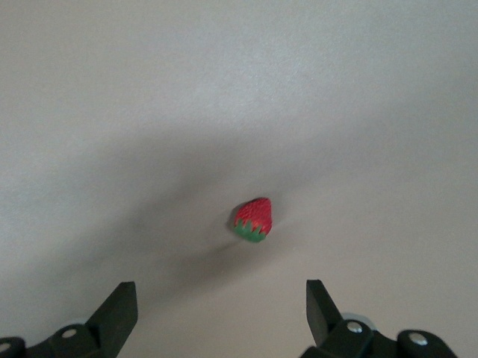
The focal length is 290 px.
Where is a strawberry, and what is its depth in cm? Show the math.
Location: (252, 221)
Opposite edges: (252, 200), (252, 241)
Size in the image = 241 − 200 = 41 px
True size ≈ 3.5 cm
Depth = focal length × true size ÷ size in the image = 290 × 3.5 ÷ 41 = 24.8 cm
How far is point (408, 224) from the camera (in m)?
0.274
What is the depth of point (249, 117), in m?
0.241
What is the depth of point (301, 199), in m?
0.260
